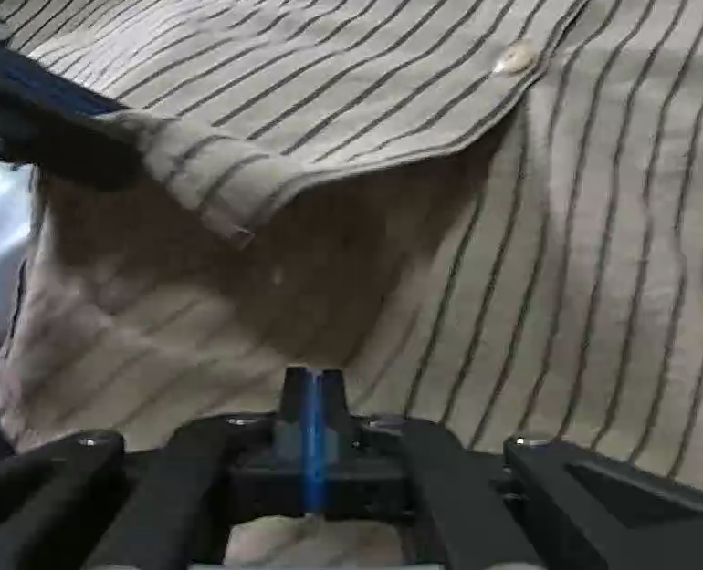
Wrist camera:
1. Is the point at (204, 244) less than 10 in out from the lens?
Yes.
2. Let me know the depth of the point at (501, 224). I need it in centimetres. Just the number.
16.9
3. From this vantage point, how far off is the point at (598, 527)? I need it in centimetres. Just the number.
6.5
